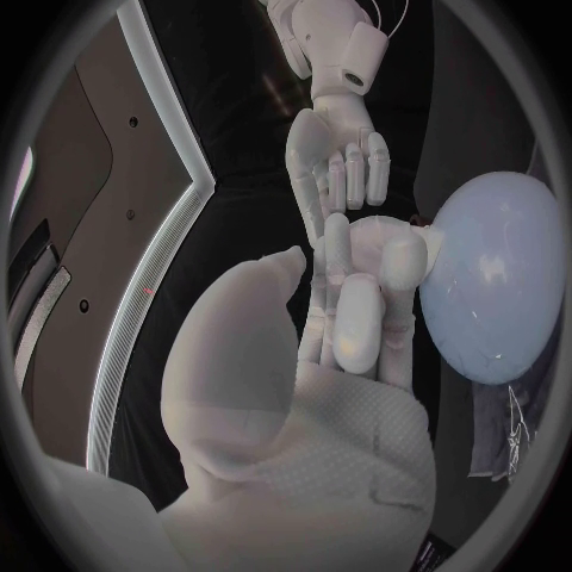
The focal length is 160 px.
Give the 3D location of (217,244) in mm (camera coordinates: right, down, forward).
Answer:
(-475, -227, 1021)

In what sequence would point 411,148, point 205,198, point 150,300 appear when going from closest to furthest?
point 411,148 < point 150,300 < point 205,198

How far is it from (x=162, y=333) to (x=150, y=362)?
0.603ft

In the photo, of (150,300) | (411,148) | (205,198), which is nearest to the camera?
(411,148)

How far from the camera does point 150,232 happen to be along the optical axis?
3.105ft

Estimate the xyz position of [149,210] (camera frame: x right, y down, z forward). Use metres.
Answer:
(-1.033, -0.458, 0.900)

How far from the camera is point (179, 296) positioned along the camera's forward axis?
928 millimetres

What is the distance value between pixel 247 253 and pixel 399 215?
86.2 centimetres

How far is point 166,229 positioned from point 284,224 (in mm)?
949

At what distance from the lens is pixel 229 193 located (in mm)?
1260

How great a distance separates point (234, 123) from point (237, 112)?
0.273ft

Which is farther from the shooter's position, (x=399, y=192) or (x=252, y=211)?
(x=252, y=211)

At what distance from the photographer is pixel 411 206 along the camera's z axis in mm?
710

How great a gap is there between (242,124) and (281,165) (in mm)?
386

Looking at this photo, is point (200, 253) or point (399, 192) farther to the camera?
point (200, 253)

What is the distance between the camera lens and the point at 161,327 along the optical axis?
0.86 m

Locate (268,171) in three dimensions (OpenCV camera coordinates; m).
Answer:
(-0.152, -0.725, 1.145)

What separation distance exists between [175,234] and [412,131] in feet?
5.70

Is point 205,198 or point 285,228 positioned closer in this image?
point 285,228

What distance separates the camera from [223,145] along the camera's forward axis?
43.46 inches

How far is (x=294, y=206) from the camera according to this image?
3.160ft

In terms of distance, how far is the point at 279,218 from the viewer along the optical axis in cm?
95.6

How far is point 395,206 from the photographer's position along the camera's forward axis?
737 mm
